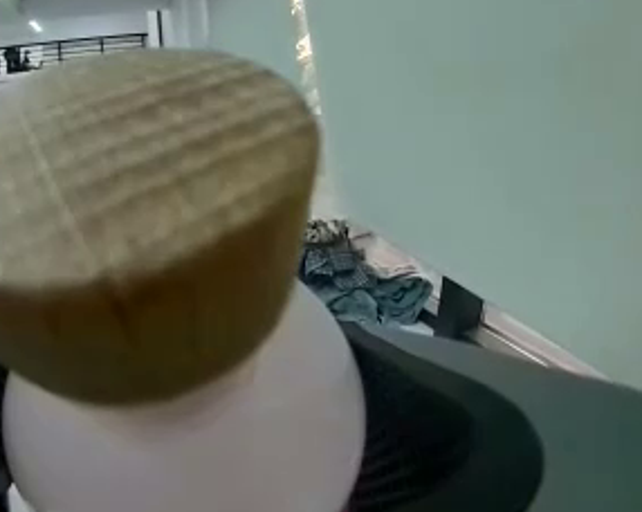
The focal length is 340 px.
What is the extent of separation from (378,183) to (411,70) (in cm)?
40.9

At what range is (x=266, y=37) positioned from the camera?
168.7 centimetres

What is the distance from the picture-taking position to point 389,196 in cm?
121.3

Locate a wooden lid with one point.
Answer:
(111, 216)

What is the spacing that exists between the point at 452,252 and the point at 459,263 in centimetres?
3.8

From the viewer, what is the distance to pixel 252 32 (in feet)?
5.973

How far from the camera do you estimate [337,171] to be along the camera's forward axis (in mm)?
1452

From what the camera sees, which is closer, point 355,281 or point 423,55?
point 423,55

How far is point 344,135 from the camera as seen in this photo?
1.345 metres

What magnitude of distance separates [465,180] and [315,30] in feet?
2.996

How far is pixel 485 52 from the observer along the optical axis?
2.399 feet

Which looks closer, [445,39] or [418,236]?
[445,39]

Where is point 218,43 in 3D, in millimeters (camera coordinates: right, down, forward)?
(-777, -1813, 2448)

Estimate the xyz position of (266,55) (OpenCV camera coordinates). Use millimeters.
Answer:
(-254, -1148, 1735)

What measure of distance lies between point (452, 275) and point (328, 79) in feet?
2.877

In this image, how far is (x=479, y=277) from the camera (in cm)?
94.3

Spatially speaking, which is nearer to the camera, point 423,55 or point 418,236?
point 423,55

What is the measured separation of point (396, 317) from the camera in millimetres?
1249
